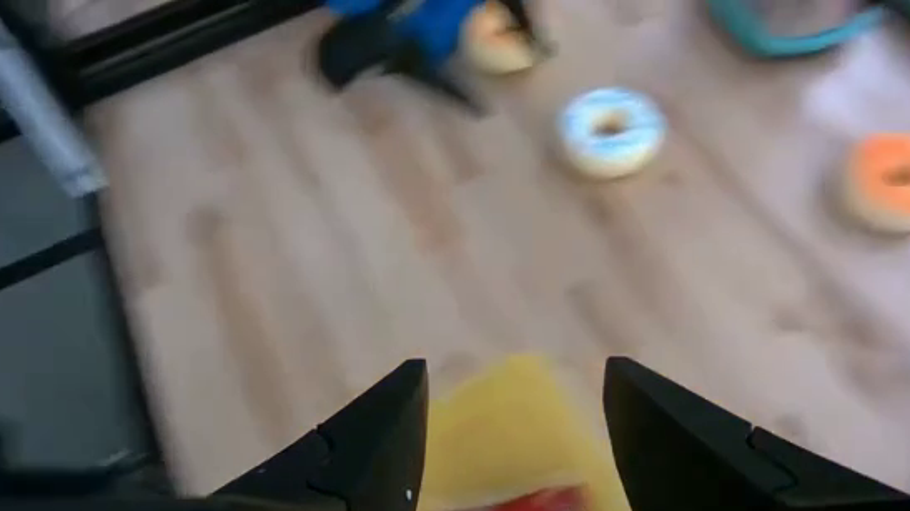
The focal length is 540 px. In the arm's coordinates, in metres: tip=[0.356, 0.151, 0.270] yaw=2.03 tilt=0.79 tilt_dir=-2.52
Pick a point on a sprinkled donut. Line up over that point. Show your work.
Sprinkled donut: pixel (614, 128)
Going straight down, the gripper lands at: (558, 487)
Gap right in the picture ≈ 0.064 m
Gap up in the picture ≈ 0.284 m
Picture right, in the arm's axes = (cos(yaw), sin(yaw)) = (cos(2.03), sin(2.03)) = (-0.443, 0.896)
Picture up, in the arm's axes = (-sin(yaw), cos(yaw)) = (-0.896, -0.443)
Move = gap right × picture right + gap up × picture up = 0.064 × (-0.443, 0.896) + 0.284 × (-0.896, -0.443) = (-0.283, -0.068) m
New position = tip + move = (0.356, 0.151) + (-0.283, -0.068) = (0.073, 0.083) m
Length of the move = √((-0.283)² + (-0.068)²) = 0.291 m
Lined up already (within 0.02 m)? 0.291 ≥ 0.02, so no
